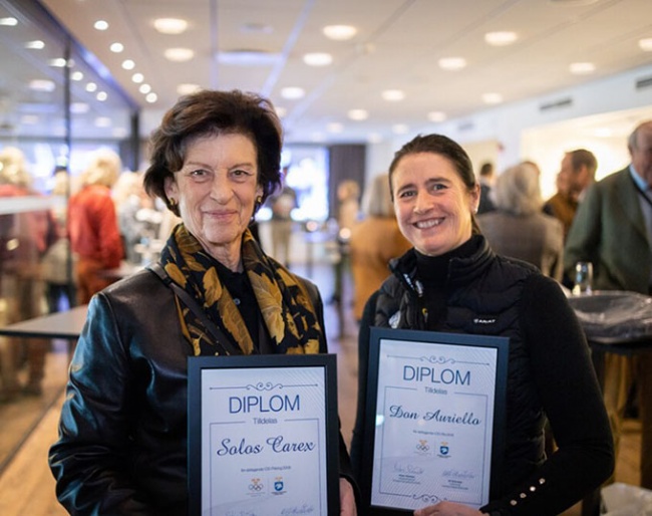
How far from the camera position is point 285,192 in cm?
1403

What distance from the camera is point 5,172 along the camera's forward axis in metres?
4.03

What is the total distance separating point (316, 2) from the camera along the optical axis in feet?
16.6

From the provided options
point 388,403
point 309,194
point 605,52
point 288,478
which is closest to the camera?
point 288,478

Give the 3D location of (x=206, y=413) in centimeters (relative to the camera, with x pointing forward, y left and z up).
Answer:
(126, 22, -28)

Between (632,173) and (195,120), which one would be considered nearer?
(195,120)

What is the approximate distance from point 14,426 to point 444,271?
3.85 meters

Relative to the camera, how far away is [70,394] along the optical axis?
4.39ft

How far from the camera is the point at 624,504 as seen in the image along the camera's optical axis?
101 inches

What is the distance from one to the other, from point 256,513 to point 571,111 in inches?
363

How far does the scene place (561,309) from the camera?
151 centimetres

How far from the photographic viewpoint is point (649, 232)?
3.84m

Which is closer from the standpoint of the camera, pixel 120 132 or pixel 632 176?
pixel 632 176

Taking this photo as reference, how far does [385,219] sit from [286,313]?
12.2 ft

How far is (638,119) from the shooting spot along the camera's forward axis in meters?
8.65

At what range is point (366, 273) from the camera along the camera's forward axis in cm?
536

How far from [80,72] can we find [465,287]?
21.3 ft

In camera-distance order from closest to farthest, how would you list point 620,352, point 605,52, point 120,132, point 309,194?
point 620,352, point 605,52, point 120,132, point 309,194

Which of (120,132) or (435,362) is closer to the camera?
(435,362)

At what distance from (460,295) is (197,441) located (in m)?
0.70

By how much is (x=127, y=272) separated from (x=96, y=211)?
31.1 inches

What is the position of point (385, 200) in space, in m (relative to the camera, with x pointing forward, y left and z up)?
(5.17, -0.44, 0.43)

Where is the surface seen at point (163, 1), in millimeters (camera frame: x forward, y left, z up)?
(5098, 1195, 1878)
